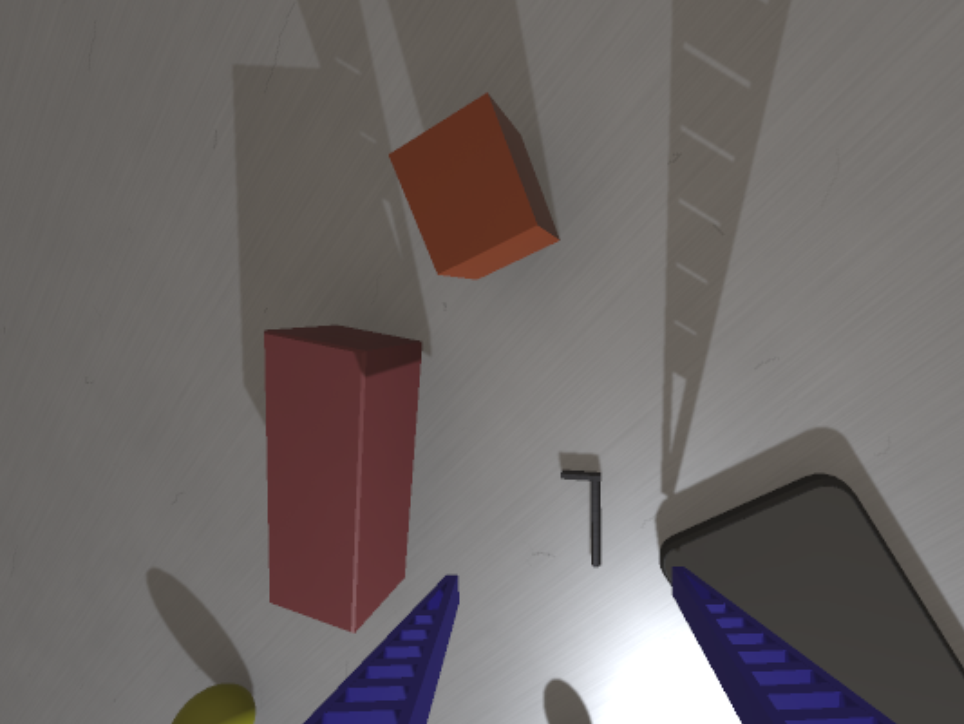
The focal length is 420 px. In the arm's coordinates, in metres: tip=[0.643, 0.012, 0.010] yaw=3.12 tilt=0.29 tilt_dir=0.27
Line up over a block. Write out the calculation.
Block: at (339, 467)
Going straight down, the gripper lands at: (577, 546)
Offset right in the picture ~ -0.081 m
Offset up in the picture ~ 0.045 m
Picture right, in the arm's axes = (cos(yaw), sin(yaw)) = (cos(3.12), sin(3.12)) = (-1.000, 0.022)
Picture up, in the arm's axes = (-sin(yaw), cos(yaw)) = (-0.022, -1.000)
Move = offset right * picture right + offset up * picture up = -0.081 * (-1.000, 0.022) + 0.045 * (-0.022, -1.000) = (0.080, -0.047) m
New position = tip + move = (0.643, 0.012) + (0.080, -0.047) = (0.723, -0.035) m
Length of the move = sqrt(0.080**2 + (-0.047)**2) = 0.093 m
Lined up before moving (within 0.02 m)? 0.093 >= 0.02, so no
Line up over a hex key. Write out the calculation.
Hex key: at (594, 507)
Going straight down, the gripper lands at: (577, 546)
Offset right in the picture ~ 0.008 m
Offset up in the picture ~ 0.020 m
Picture right, in the arm's axes = (cos(yaw), sin(yaw)) = (cos(3.12), sin(3.12)) = (-1.000, 0.022)
Picture up, in the arm's axes = (-sin(yaw), cos(yaw)) = (-0.022, -1.000)
Move = offset right * picture right + offset up * picture up = 0.008 * (-1.000, 0.022) + 0.020 * (-0.022, -1.000) = (-0.008, -0.020) m
New position = tip + move = (0.643, 0.012) + (-0.008, -0.020) = (0.635, -0.008) m
Length of the move = sqrt((-0.008)**2 + (-0.020)**2) = 0.022 m
Lined up before moving (within 0.02 m)? 0.022 >= 0.02, so no
